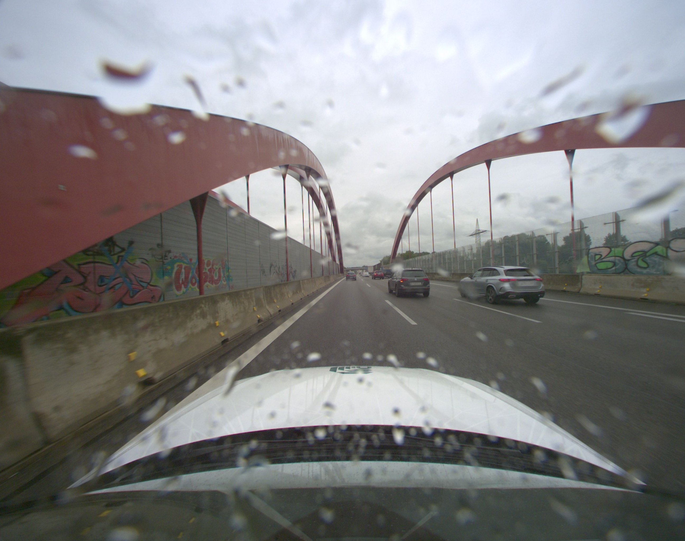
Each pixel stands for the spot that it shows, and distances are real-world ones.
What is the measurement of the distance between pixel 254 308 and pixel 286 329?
50.1 inches

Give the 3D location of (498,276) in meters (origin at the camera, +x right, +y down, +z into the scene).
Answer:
(6.35, 0.34, 10.76)

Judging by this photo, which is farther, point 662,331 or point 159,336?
point 662,331

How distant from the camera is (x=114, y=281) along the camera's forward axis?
605 centimetres

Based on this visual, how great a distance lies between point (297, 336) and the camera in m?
5.93

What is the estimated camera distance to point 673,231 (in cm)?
1079

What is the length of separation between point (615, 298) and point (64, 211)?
18119 mm

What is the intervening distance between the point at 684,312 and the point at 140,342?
14.1 meters

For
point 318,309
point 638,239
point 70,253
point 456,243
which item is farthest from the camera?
point 456,243

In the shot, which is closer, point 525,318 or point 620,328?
point 620,328

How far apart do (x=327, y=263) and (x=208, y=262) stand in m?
45.2

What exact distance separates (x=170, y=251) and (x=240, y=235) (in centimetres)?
511

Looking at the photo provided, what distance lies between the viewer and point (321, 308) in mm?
10287

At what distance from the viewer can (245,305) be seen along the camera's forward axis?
6777mm

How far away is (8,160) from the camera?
284 cm

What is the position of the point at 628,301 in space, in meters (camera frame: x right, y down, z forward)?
(11.94, 1.36, 10.87)

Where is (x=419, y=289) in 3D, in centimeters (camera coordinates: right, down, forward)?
(358, 103, 1275)

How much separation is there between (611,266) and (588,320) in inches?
367

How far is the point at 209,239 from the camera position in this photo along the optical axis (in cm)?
1017

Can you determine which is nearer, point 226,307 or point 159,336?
point 159,336

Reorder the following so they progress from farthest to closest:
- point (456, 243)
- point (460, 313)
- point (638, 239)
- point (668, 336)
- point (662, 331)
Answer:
point (456, 243)
point (638, 239)
point (460, 313)
point (662, 331)
point (668, 336)

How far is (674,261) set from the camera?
10.7 metres

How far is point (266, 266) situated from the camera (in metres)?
16.6
